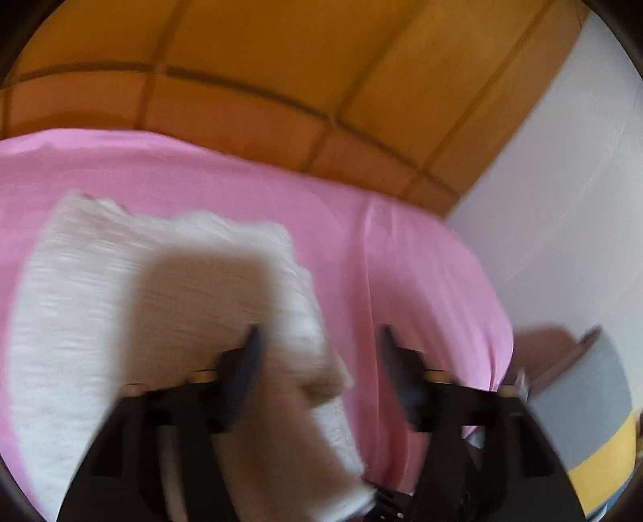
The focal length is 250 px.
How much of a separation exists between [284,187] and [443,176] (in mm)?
593

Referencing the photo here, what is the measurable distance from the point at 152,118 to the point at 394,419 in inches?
22.22

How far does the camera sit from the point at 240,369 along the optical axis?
7.9 centimetres

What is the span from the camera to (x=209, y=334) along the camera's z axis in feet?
0.551

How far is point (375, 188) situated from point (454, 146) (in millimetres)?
304

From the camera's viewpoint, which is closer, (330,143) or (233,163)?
(233,163)

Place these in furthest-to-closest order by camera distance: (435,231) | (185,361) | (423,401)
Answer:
(435,231) → (185,361) → (423,401)

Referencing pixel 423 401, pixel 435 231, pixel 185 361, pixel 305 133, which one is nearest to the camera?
pixel 423 401

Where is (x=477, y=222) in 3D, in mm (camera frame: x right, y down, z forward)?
(623, -179, 845)

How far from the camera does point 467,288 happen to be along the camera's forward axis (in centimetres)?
53.9

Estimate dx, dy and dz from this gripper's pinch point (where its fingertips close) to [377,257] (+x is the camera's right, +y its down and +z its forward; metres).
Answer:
(0.089, -0.050, 0.265)

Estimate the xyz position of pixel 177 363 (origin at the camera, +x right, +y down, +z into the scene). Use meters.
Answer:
(-0.100, 0.067, 0.141)

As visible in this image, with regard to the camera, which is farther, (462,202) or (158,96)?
(462,202)

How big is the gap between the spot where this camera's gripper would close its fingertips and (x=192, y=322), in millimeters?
104

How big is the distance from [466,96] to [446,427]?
75.5 centimetres

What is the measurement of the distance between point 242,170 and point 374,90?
0.323 m

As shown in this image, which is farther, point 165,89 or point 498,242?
point 498,242

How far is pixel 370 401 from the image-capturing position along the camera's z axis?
0.224 metres

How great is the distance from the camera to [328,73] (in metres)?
0.363

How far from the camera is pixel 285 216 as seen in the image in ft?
1.116

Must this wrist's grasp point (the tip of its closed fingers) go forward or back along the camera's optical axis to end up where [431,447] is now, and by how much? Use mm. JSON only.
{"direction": "back", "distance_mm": 80}

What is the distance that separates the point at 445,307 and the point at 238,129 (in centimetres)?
50.7

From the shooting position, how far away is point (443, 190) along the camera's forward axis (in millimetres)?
777

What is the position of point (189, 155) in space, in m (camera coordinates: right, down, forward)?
(-0.217, -0.184, 0.336)

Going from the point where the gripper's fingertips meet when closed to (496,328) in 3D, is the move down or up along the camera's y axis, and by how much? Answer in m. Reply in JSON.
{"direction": "down", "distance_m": 0.119}

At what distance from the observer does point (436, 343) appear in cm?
32.2

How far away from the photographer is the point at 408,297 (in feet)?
1.194
